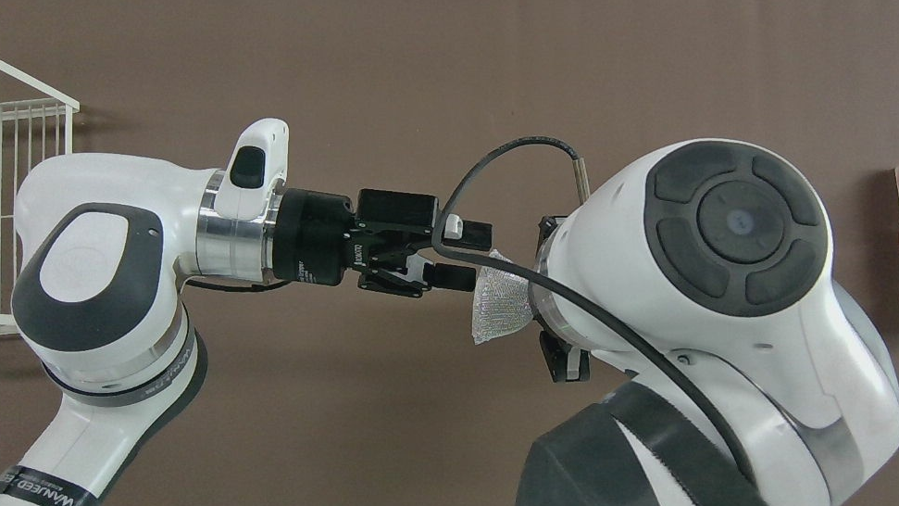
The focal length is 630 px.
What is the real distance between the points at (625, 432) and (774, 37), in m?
0.800
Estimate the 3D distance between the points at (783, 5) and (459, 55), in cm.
46.2
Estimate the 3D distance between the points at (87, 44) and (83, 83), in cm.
5.6
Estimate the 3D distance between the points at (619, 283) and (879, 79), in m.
0.832
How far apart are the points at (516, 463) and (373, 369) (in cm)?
22.5
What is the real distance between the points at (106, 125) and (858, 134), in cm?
104.4
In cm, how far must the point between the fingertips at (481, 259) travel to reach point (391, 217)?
10.4
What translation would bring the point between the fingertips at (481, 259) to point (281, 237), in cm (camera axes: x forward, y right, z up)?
-5.8, -14.8, 1.8
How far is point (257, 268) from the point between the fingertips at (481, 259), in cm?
17.7
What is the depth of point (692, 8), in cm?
89.3
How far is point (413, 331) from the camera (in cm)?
84.4
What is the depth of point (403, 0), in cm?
89.1
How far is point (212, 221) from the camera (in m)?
0.463
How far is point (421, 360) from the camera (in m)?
0.842
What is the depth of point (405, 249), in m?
0.485
